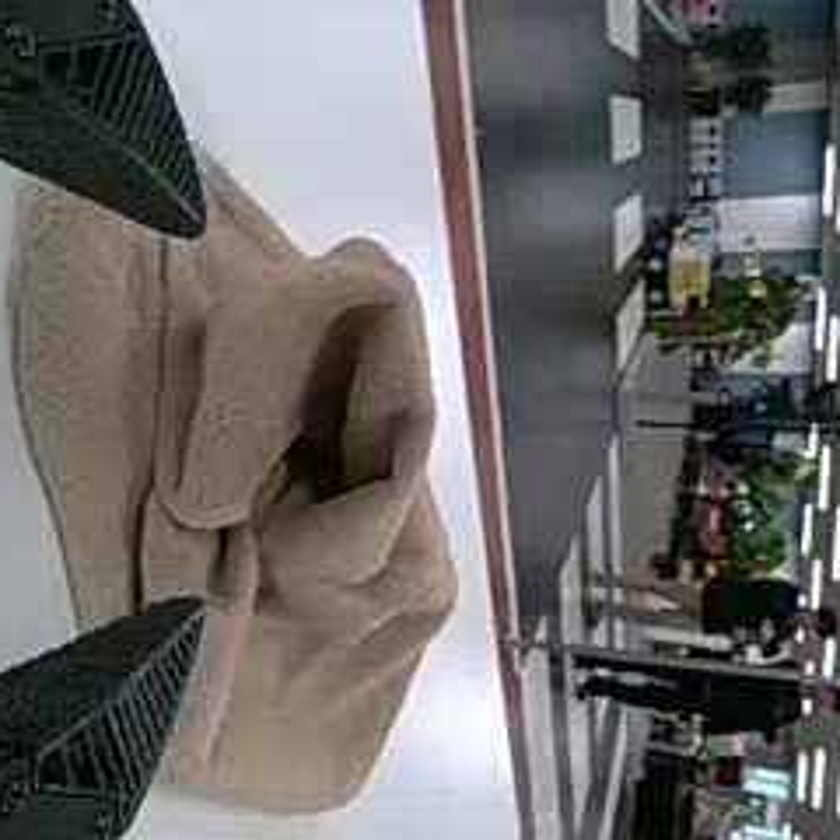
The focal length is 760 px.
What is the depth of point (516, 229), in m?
3.692
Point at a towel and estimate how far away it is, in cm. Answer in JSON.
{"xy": [225, 379], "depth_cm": 30.1}
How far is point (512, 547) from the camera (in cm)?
376.2
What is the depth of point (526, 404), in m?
3.948
